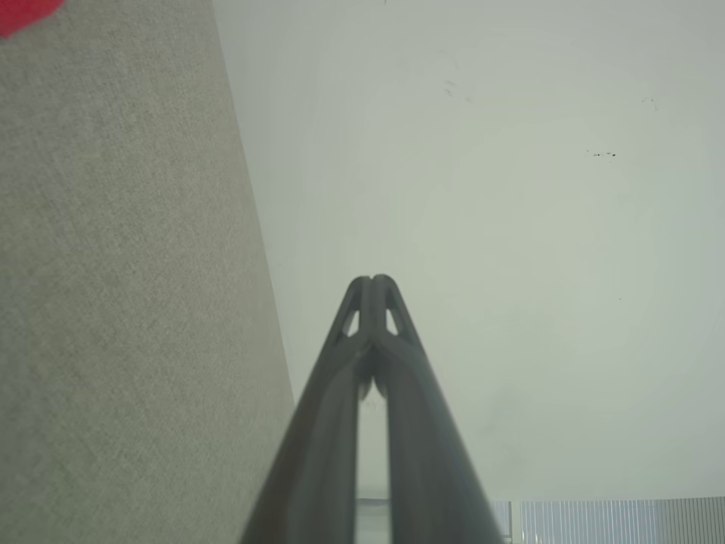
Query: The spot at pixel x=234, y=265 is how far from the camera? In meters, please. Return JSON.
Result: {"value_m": 0.340}
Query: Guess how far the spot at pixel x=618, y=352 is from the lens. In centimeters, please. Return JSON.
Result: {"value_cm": 71.9}
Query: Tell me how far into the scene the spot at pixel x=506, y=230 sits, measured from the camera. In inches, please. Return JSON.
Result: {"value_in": 25.0}
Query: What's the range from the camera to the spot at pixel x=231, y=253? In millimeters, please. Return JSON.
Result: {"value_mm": 333}
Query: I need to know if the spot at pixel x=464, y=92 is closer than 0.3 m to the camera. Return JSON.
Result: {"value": false}
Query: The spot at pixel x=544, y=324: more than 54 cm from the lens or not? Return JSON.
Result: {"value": true}
